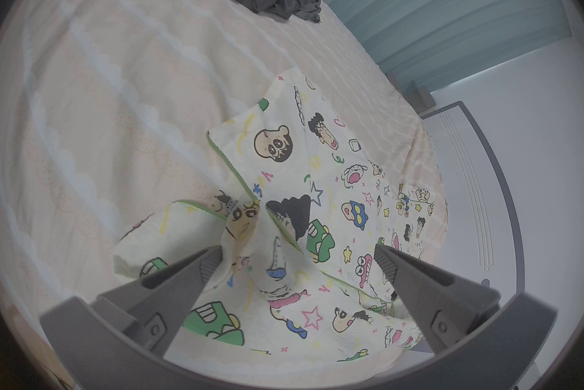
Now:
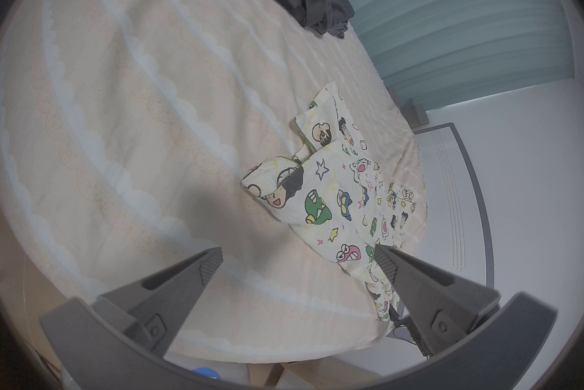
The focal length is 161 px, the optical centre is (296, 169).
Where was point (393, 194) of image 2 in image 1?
[405, 198]
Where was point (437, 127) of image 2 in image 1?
[446, 108]
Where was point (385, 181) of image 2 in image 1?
[392, 184]
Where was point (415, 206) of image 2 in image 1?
[432, 208]
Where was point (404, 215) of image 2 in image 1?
[421, 220]
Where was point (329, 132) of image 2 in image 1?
[289, 138]
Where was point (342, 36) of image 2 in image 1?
[317, 20]
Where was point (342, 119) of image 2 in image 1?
[317, 115]
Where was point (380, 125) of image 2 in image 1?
[380, 114]
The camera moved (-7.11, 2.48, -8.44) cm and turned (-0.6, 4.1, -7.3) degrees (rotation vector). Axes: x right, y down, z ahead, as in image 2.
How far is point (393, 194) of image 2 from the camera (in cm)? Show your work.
Match in image 1: (405, 198)
Lens distortion: too large to triangulate
Depth ≈ 48.4 cm
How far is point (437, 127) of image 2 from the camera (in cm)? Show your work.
Match in image 1: (446, 108)
Lens distortion: too large to triangulate
Depth ≈ 106.7 cm
